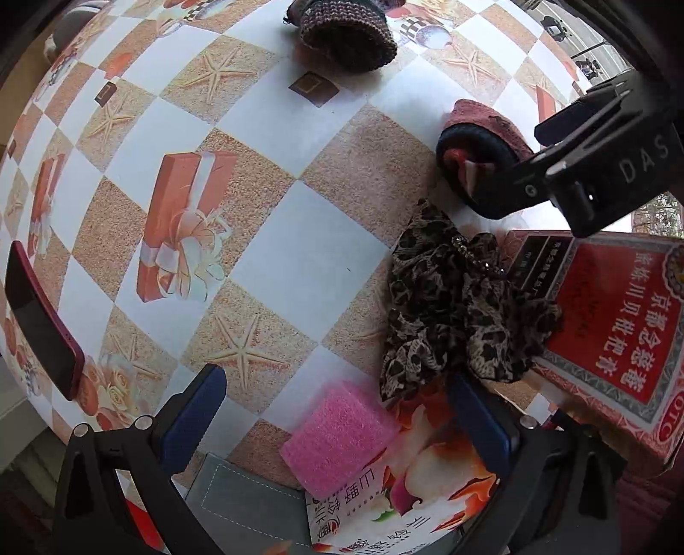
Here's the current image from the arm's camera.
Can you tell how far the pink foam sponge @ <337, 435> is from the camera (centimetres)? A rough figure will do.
13cm.
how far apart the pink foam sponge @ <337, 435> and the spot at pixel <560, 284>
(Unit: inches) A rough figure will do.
5in.
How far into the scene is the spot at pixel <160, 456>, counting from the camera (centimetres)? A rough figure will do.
5cm.
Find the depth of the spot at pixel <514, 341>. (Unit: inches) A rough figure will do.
4in.
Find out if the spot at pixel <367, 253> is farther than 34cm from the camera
Nope.
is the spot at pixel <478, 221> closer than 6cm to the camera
Nope.
